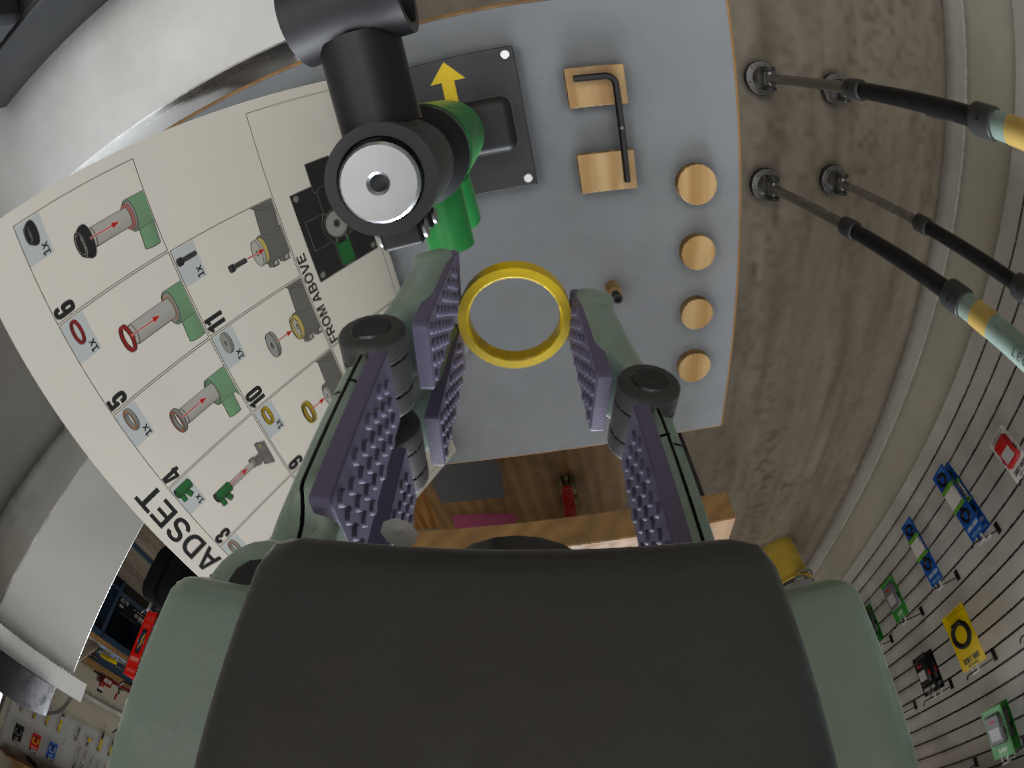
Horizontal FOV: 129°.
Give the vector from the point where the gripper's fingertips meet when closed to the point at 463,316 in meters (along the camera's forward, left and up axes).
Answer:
(0.009, 0.016, 0.009)

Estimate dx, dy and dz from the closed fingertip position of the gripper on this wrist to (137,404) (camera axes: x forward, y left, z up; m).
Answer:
(0.089, 0.240, -0.026)

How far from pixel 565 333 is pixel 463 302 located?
3.4 centimetres

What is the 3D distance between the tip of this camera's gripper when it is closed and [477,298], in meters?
0.30

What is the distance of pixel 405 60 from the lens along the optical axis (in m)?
0.13

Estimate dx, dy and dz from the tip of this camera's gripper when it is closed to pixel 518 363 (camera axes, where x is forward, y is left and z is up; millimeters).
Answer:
(20, -1, -6)

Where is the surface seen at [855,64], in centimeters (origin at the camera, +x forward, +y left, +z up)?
(78.9, -96.8, 90.0)

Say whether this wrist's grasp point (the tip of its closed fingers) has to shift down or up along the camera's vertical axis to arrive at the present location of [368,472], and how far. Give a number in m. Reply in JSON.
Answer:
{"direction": "down", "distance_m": 0.027}

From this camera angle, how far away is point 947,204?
0.94 m

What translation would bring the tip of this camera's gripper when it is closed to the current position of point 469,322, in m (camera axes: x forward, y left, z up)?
(0.013, 0.015, 0.007)

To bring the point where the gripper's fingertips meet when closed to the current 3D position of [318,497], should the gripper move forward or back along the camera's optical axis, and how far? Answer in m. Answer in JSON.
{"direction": "back", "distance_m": 0.076}

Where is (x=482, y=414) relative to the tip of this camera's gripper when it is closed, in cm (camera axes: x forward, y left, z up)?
(38.2, 3.4, -4.7)

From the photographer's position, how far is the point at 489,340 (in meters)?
0.46

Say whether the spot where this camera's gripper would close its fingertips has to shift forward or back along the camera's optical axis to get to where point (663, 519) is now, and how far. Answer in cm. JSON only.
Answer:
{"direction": "back", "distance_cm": 6.1}

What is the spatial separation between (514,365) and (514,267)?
35 millimetres

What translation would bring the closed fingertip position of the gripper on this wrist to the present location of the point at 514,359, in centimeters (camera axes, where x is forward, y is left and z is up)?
(1.9, 0.0, -0.4)

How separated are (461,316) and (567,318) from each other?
0.03 meters

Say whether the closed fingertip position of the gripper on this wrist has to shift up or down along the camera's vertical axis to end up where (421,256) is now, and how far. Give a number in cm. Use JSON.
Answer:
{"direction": "up", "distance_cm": 2.5}

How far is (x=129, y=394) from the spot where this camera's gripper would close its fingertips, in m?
0.26

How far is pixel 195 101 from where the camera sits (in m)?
0.35
